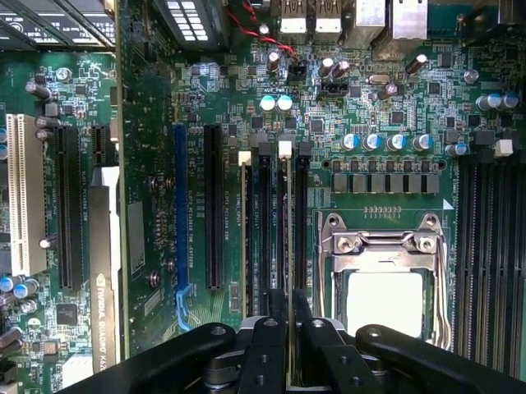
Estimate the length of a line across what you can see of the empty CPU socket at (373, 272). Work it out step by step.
Physical size ~ 5.9 cm
Endpoints: (331, 271), (433, 275)
Apparent size = sqrt((433 - 331)**2 + (275 - 271)**2) = 102 px
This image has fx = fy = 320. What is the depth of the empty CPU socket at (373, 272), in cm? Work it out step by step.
Depth = focal length * physical size / apparent size = 320 * 5.9 / 102 = 18.5 cm
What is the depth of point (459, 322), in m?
0.19
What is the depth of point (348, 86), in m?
0.17
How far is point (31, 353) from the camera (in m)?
0.19
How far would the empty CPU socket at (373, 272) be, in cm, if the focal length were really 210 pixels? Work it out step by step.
Depth = focal length * physical size / apparent size = 210 * 5.9 / 102 = 12.1 cm
